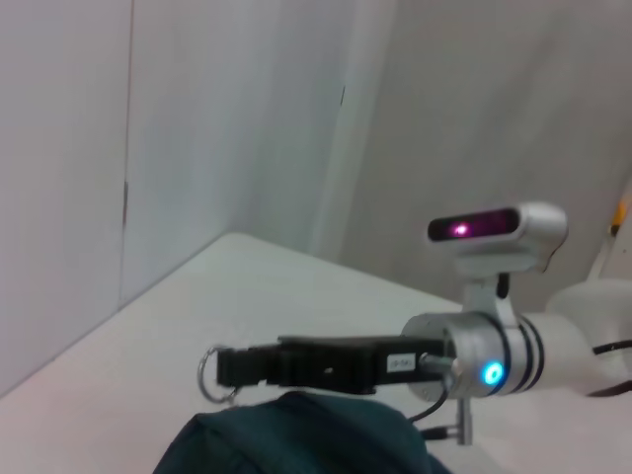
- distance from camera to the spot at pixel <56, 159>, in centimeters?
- 49.0 cm
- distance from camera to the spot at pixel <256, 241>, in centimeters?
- 89.0 cm
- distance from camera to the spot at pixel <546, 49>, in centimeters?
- 131.4 cm
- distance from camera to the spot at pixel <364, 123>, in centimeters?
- 145.3 cm
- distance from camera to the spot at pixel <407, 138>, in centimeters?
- 147.0 cm
